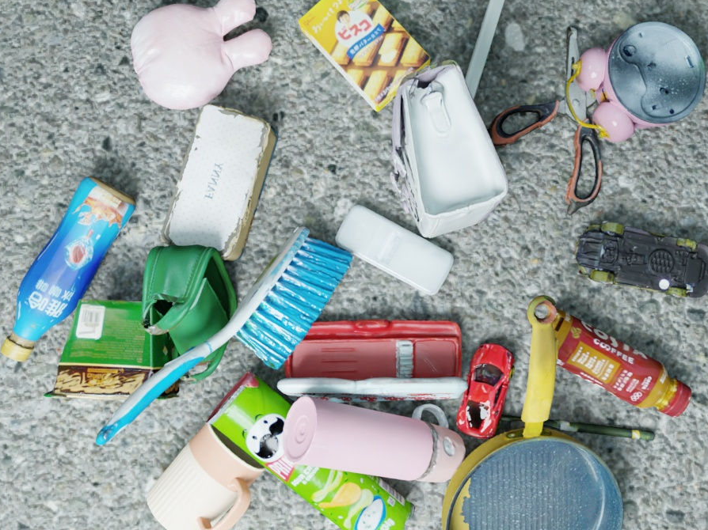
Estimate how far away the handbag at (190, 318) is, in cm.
77.4
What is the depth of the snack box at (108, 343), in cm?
78.8
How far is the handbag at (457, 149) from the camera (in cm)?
76.0
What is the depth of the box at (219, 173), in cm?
82.9
